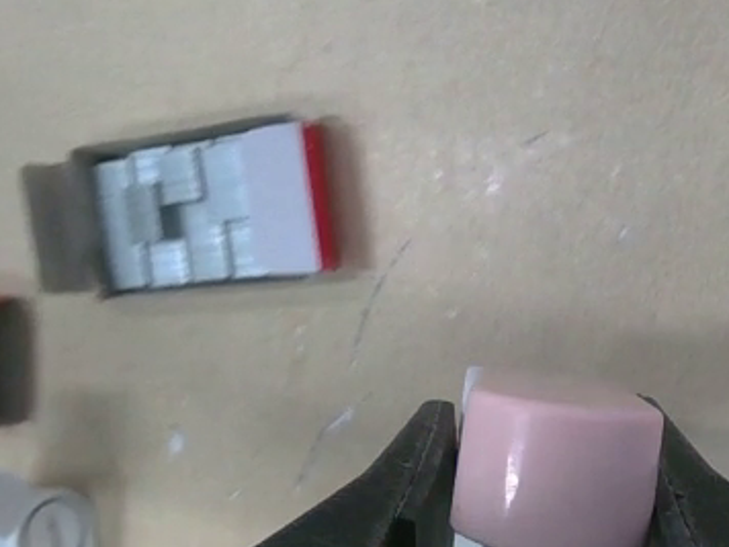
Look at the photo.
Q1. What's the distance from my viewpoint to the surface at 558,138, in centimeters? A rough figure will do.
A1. Roughly 19 cm.

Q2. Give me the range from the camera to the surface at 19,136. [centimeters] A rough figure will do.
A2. Maybe 27 cm.

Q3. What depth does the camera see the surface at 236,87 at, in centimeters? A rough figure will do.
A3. Its depth is about 24 cm.

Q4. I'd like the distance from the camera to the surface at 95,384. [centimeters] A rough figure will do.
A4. The depth is 27 cm.

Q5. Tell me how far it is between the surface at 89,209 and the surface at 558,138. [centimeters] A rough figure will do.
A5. I get 13 cm.

